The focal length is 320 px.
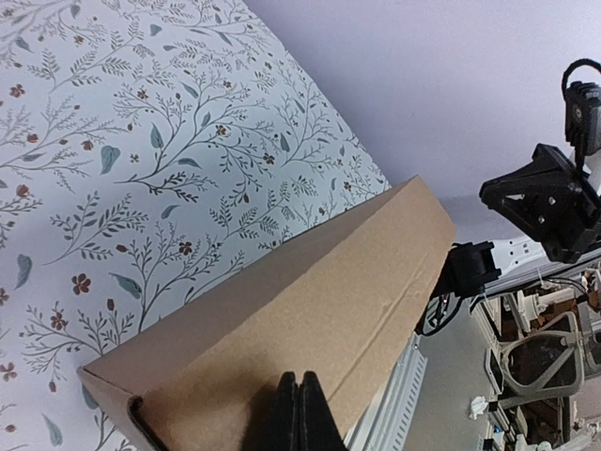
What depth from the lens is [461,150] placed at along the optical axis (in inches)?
23.52

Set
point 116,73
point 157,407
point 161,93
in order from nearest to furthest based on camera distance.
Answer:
point 157,407, point 116,73, point 161,93

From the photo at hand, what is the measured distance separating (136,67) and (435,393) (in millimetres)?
678

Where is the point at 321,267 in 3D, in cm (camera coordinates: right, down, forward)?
(1.0, 1.9, 13.1)

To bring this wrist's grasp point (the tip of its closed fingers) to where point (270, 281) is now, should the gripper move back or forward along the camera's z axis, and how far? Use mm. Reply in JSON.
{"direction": "forward", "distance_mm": 55}

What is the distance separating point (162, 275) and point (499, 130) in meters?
0.636

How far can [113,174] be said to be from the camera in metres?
0.261

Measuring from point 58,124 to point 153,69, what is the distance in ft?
0.480

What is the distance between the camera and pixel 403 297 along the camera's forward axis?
0.163 metres

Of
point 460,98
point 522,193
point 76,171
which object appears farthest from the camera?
point 460,98

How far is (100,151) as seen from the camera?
259mm

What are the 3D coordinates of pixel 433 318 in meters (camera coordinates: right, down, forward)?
(0.250, 0.179, 0.537)

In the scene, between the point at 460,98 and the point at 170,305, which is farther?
the point at 460,98

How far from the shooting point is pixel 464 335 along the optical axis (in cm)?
64.7

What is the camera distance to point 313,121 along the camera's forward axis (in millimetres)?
530

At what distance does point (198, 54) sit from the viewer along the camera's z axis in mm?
400

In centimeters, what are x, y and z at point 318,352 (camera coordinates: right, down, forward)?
(0.8, 4.9, 11.1)

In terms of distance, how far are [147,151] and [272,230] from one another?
0.166m

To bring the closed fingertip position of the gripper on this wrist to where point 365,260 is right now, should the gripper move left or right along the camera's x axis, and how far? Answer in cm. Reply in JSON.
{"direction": "right", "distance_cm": 3.3}

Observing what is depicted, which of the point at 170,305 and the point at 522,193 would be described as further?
the point at 170,305

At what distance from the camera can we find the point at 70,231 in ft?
0.713

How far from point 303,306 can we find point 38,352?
207 mm

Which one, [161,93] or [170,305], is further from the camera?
[161,93]

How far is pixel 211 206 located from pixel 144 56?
21.3cm

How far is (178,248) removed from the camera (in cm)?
28.3

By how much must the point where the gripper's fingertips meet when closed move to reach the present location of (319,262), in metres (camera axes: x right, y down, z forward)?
(0.009, -0.035, 0.040)

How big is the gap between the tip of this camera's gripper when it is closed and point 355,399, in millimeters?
34
